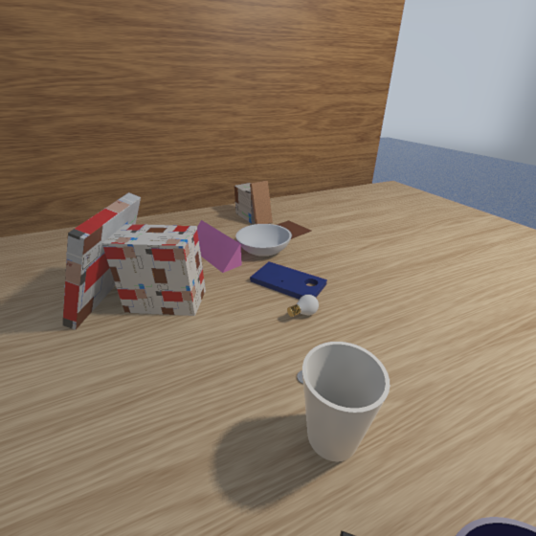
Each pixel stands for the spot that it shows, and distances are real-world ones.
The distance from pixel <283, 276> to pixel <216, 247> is 0.143 m.
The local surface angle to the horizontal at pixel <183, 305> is 90°.
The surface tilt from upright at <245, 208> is 0°.
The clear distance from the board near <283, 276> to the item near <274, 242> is 0.017 m.
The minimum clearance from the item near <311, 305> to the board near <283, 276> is 0.008 m.
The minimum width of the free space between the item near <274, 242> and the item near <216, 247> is 0.014 m.
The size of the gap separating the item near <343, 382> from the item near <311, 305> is 0.129 m.
